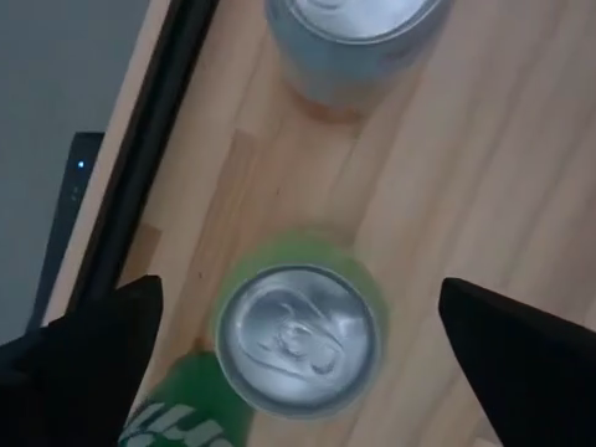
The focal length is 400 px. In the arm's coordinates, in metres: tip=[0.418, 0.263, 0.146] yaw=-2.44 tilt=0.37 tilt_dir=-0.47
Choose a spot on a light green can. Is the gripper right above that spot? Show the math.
Light green can: pixel (298, 335)
Spot straight below the gripper: (310, 287)
Error right in the picture ≈ -0.004 m
Error up in the picture ≈ -0.016 m
Picture right, in the arm's axes = (cos(yaw), sin(yaw)) = (cos(-2.44), sin(-2.44)) = (-0.764, -0.645)
Picture up, in the arm's axes = (-sin(yaw), cos(yaw)) = (0.645, -0.764)
Move = error right × picture right + error up × picture up = -0.004 × (-0.764, -0.645) + (-0.016) × (0.645, -0.764) = (-0.007, 0.015) m
Goal = tip + move = (0.418, 0.263) + (-0.007, 0.015) = (0.411, 0.278) m
Distance to move = √((-0.007)² + 0.015²) = 0.017 m
Lined up (within 0.02 m)? 0.017 < 0.02, so yes
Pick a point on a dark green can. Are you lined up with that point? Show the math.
Dark green can: pixel (181, 416)
Spot straight below the gripper: (310, 287)
Error right in the picture ≈ -0.059 m
Error up in the picture ≈ -0.065 m
Picture right, in the arm's axes = (cos(yaw), sin(yaw)) = (cos(-2.44), sin(-2.44)) = (-0.764, -0.645)
Picture up, in the arm's axes = (-sin(yaw), cos(yaw)) = (0.645, -0.764)
Move = error right × picture right + error up × picture up = -0.059 × (-0.764, -0.645) + (-0.065) × (0.645, -0.764) = (0.003, 0.088) m
Goal = tip + move = (0.418, 0.263) + (0.003, 0.088) = (0.421, 0.351) m
Distance to move = √(0.003² + 0.088²) = 0.088 m
Lined up (within 0.02 m)? 0.088 ≥ 0.02, so no
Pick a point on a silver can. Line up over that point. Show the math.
Silver can: pixel (354, 39)
Spot straight below the gripper: (310, 287)
Error right in the picture ≈ 0.015 m
Error up in the picture ≈ 0.079 m
Picture right, in the arm's axes = (cos(yaw), sin(yaw)) = (cos(-2.44), sin(-2.44)) = (-0.764, -0.645)
Picture up, in the arm's axes = (-sin(yaw), cos(yaw)) = (0.645, -0.764)
Move = error right × picture right + error up × picture up = 0.015 × (-0.764, -0.645) + 0.079 × (0.645, -0.764) = (0.039, -0.070) m
Goal = tip + move = (0.418, 0.263) + (0.039, -0.070) = (0.457, 0.193) m
Distance to move = √(0.039² + (-0.070)²) = 0.080 m
Lined up before the move (within 0.02 m)? 0.080 ≥ 0.02, so no
